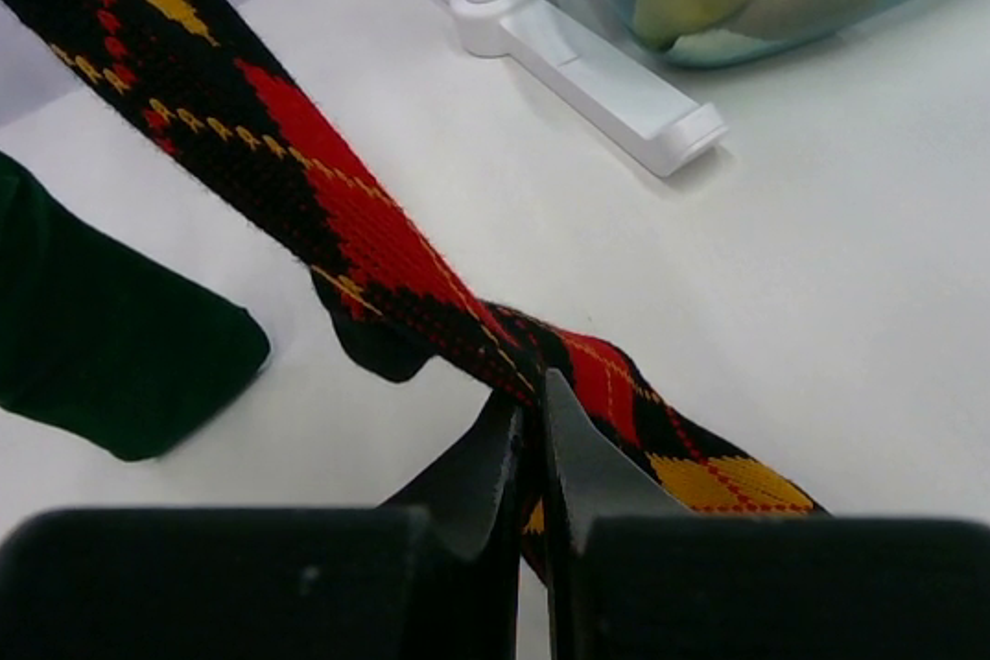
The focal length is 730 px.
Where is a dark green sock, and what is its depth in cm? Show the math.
Pixel: (87, 340)
Opposite edges: (5, 409), (114, 240)
Apparent size = √((114 - 5)² + (409 - 240)²) = 201 px
True size ≈ 6.9 cm
Distance = focal length × true size / apparent size = 730 × 6.9 / 201 = 25.1 cm
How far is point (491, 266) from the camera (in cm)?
30.8
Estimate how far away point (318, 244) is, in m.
0.110
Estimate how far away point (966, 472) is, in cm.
20.5
